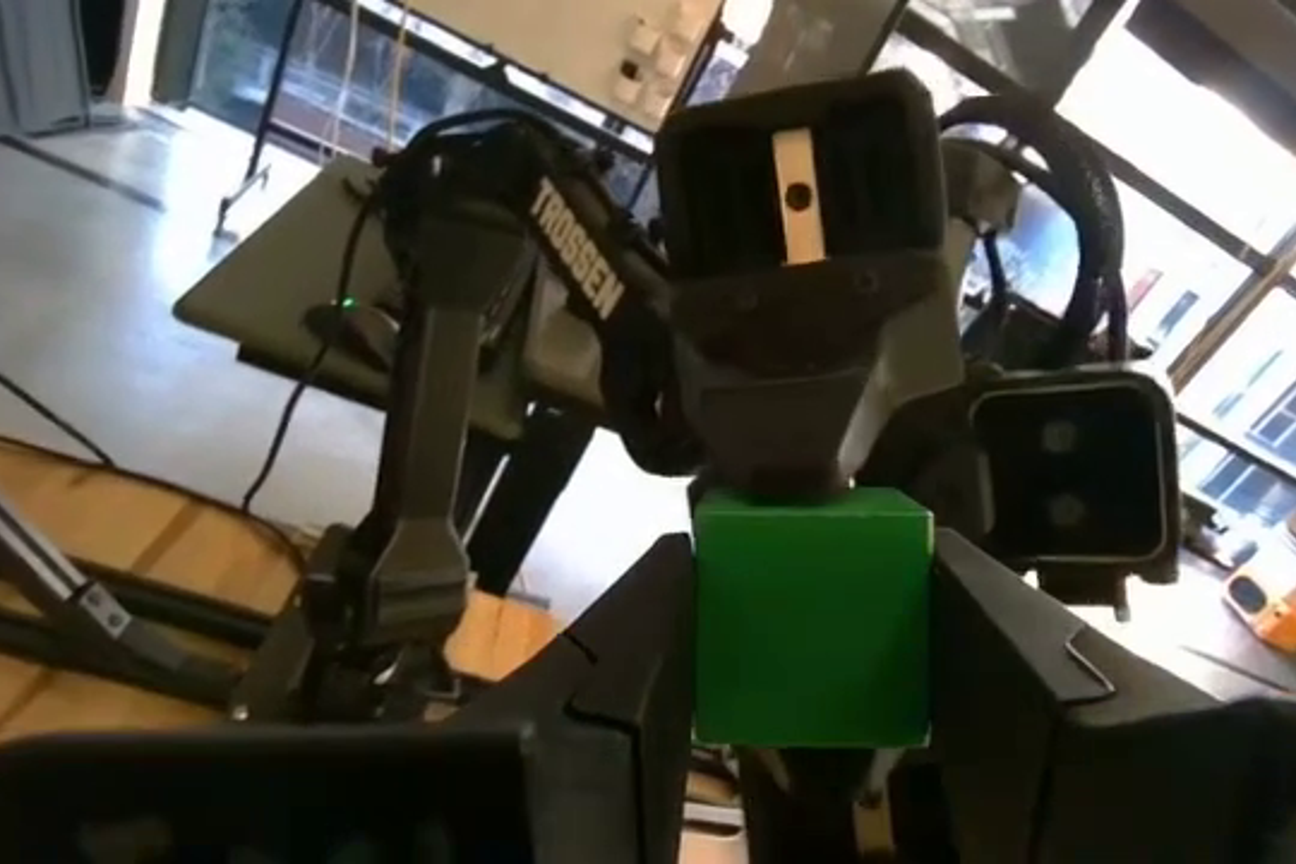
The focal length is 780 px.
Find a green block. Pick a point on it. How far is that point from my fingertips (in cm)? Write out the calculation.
Where the fingertips would meet: pixel (799, 566), depth: about 10.9 cm
Green block: pixel (814, 572), depth: about 9.6 cm
Forward = object depth - fingertip depth = 9.6 - 10.9 = -1.3 cm
Right of the fingertips: about 0.1 cm
Down from the fingertips: about -0.2 cm
Total distance = sqrt(forward^2 + right^2 + down^2) = sqrt((-1.3)^2 + 0.1^2 + (-0.2)^2) = 1.3 cm
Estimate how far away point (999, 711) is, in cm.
7.2
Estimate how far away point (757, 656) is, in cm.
9.6
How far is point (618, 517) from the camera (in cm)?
246.6
